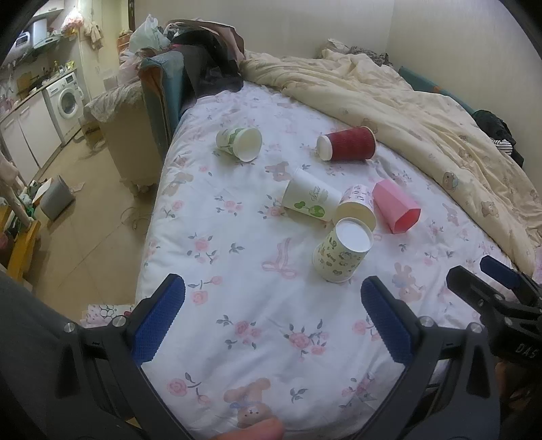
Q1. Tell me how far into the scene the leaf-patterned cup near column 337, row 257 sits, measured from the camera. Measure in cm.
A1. About 25 cm.

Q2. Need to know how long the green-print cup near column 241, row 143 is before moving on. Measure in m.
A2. I'd put the green-print cup near column 241, row 143 at 0.10 m.

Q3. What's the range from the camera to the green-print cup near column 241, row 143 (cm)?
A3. It's roughly 39 cm from the lens.

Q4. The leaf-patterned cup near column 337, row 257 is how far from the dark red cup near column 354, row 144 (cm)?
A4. That's roughly 31 cm.

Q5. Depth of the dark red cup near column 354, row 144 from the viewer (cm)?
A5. That's 43 cm.

